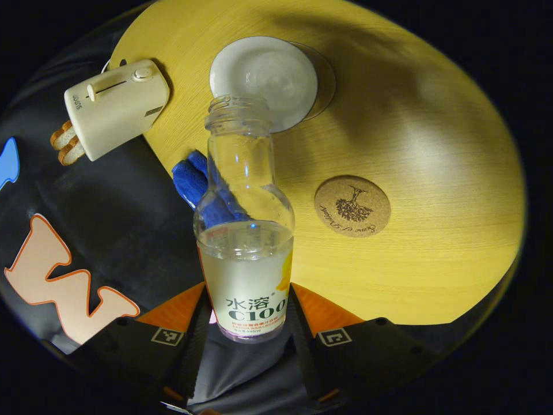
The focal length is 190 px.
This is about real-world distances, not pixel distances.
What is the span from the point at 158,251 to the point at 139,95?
0.379 m

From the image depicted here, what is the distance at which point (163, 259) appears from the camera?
1.208 feet

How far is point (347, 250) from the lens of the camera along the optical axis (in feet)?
0.872

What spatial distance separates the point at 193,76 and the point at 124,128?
14.8 cm

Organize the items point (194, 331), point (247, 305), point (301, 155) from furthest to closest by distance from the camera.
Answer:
point (301, 155), point (247, 305), point (194, 331)

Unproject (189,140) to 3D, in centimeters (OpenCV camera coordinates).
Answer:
(-14.3, -13.1, 26.7)

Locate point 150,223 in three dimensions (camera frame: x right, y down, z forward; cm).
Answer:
(-29.3, 4.4, 35.7)

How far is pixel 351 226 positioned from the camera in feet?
0.749

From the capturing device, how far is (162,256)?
0.369m

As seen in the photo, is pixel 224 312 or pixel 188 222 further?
pixel 188 222

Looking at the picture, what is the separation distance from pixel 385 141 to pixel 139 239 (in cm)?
47.7

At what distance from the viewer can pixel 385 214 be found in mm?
186

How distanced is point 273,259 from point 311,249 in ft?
0.787

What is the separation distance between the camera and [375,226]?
20.5 cm

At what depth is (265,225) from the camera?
3.43 inches

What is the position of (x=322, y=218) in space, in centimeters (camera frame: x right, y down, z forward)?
(6.3, 1.7, 24.5)

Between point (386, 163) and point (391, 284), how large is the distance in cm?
24.7

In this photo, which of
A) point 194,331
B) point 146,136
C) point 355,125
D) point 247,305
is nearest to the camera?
point 194,331

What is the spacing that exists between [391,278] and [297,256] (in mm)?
191

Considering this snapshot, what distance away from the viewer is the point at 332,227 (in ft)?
0.811

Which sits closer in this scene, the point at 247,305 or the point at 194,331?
the point at 194,331

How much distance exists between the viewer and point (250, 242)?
0.084 metres

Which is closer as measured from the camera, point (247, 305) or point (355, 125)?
point (247, 305)
